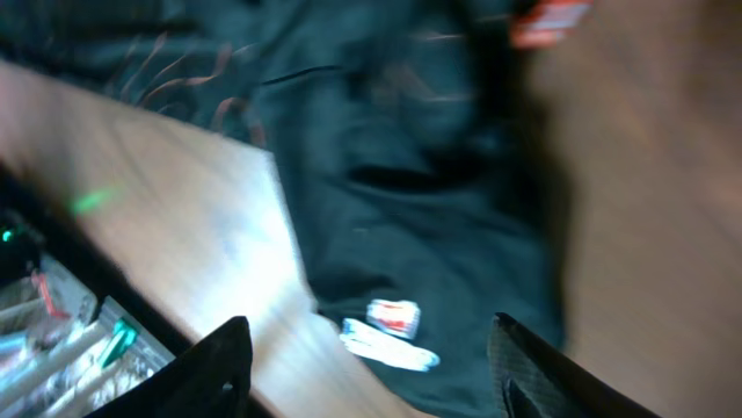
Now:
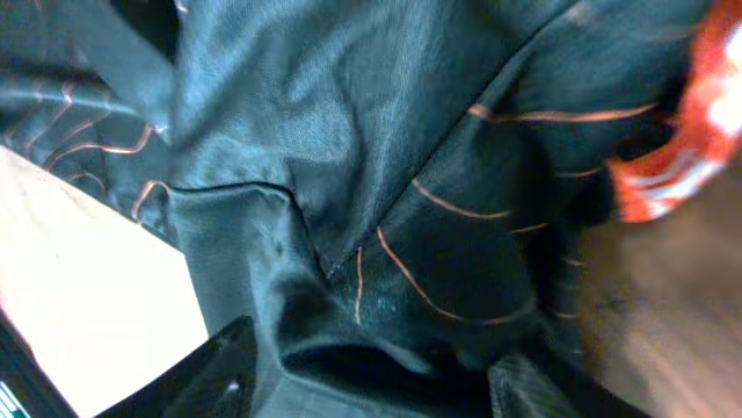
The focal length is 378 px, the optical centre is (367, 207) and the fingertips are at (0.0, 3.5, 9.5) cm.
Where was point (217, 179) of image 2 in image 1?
[293, 70]
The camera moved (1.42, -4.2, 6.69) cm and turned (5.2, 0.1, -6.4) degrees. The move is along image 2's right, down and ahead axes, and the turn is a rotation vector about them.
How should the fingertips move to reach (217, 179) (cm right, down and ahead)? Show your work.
In image 1: (293, 70)
Lens distortion: small
Corrected for the turn = (293, 70) rotated by (-5.2, -0.1, 6.4) degrees = (308, 100)
Shift in x = 308 − 217 = 91 px
Pixels from centre = 308 − 367 = -59 px
Depth = (focal length × move right − pixels from centre × move ahead) ÷ shift = (378 × 1.42 − (-59) × 6.69) ÷ 91 = (536.76 − (-394.71)) ÷ 91 = 931.47 ÷ 91 = 10.2 cm
Right of the camera = (x − centre x) × depth ÷ focal length = (217 − 367) × 10.2 ÷ 378 = -4.0 cm
Down from the camera = (y − centre y) × depth ÷ focal length = (179 − 207) × 10.2 ÷ 378 = -0.8 cm
Offset = (right, down, depth) − fingertips = (-4.0, -0.8, 10.2) − (0.0, 3.5, 9.5) = (-4.0, -4.3, 0.7) cm
Between the fingers? no
